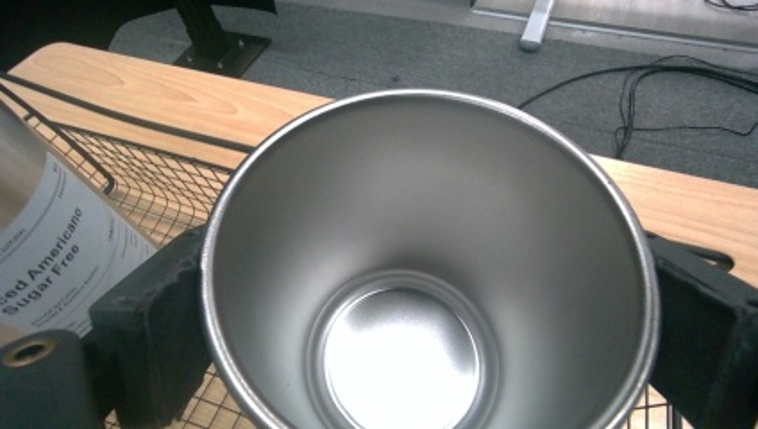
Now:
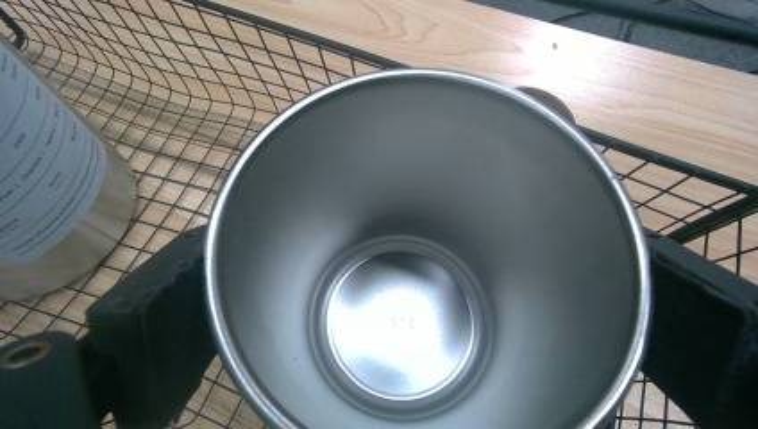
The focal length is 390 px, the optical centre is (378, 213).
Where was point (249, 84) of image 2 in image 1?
hidden
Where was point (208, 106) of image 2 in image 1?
hidden
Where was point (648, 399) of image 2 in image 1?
out of view
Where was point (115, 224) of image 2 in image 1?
hidden
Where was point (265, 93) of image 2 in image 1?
hidden
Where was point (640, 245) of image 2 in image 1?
on the gripper
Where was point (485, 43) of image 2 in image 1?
hidden
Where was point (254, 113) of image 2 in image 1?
hidden
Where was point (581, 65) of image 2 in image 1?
hidden
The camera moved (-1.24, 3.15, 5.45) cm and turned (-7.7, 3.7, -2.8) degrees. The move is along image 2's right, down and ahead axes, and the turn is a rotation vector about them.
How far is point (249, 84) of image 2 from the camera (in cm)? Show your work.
Match in image 1: hidden, so can't triangulate
Depth ≈ 23.1 cm
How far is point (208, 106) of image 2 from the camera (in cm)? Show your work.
Match in image 1: hidden, so can't triangulate
Depth ≈ 22.3 cm
